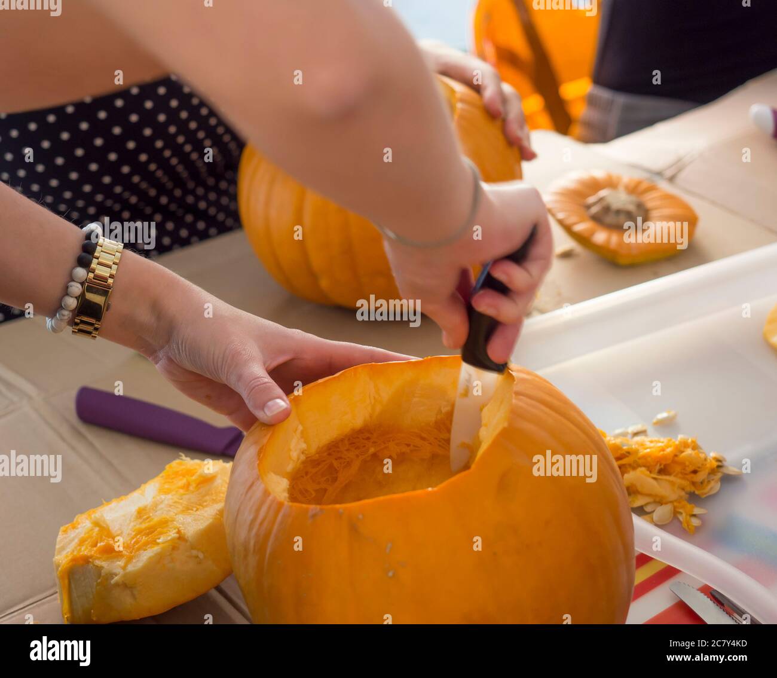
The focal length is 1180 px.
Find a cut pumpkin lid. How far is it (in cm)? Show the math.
Position in the image: (621, 216)
Opposite edges: (546, 196), (692, 236)
Size in the image = sqrt((692 - 546)^2 + (236 - 196)^2) = 151 px
Real size ≈ 14.0 cm
Distance from the camera = focal length * real size / size in the image = 1180 * 14.0 / 151 = 109.4 cm
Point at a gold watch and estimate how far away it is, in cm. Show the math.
Position in the image: (97, 289)
Opposite edges: (83, 336), (111, 240)
Size in the image = sqrt((111 - 83)^2 + (336 - 240)^2) = 100 px
Real size ≈ 6.5 cm
Distance from the camera = focal length * real size / size in the image = 1180 * 6.5 / 100 = 76.7 cm
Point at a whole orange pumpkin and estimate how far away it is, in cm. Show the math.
Position in the image: (422, 521)
Opposite edges: (227, 496), (631, 521)
Size in the image = sqrt((631 - 227)^2 + (521 - 496)^2) = 405 px
Real size ≈ 22.4 cm
Distance from the camera = focal length * real size / size in the image = 1180 * 22.4 / 405 = 65.3 cm
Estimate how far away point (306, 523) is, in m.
0.645
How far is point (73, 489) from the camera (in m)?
0.858
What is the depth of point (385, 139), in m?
0.515
